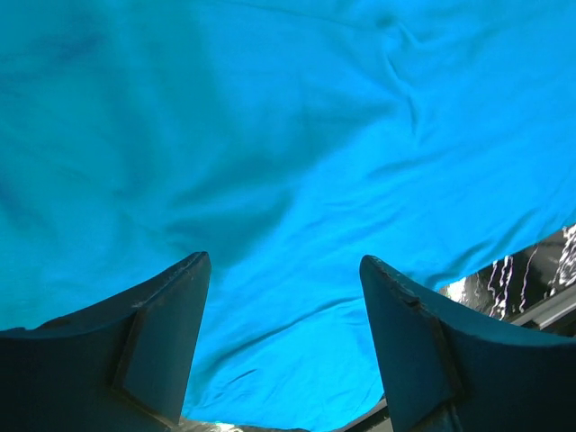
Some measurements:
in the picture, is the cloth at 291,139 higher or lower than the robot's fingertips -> Higher
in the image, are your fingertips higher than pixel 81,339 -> Yes
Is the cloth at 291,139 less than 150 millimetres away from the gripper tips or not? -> Yes
